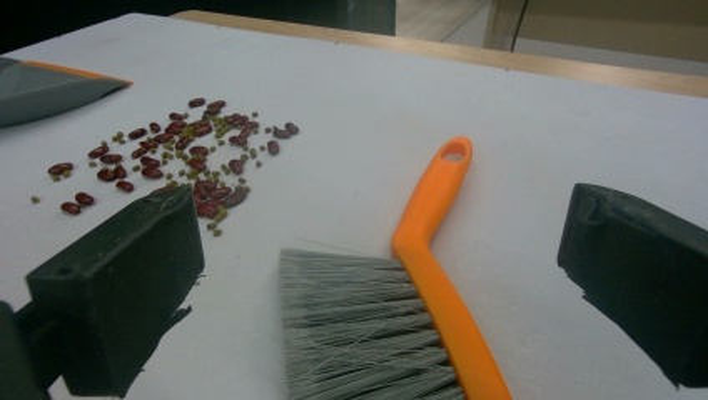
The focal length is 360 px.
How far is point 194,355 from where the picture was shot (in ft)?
0.53

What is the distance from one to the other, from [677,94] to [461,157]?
0.26 meters

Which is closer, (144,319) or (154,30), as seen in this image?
(144,319)

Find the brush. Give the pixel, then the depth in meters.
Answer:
(414,239), 0.187 meters

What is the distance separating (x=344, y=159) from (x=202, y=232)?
0.11 m

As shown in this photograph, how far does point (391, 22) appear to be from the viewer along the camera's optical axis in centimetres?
204.7

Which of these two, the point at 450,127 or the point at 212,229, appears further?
the point at 450,127

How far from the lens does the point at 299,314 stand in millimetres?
169

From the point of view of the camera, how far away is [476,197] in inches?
9.01

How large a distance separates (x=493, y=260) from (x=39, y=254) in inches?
10.21

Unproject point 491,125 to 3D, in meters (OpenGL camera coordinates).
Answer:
(0.111, 0.059, -0.290)

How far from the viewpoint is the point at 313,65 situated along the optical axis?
0.40 metres

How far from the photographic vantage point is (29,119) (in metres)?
0.33

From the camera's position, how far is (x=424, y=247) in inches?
7.26

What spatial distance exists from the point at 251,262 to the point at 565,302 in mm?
160

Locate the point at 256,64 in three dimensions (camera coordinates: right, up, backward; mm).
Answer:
(-110, 154, -410)

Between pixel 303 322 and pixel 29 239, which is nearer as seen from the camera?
pixel 303 322

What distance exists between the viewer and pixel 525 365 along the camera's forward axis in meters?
0.15
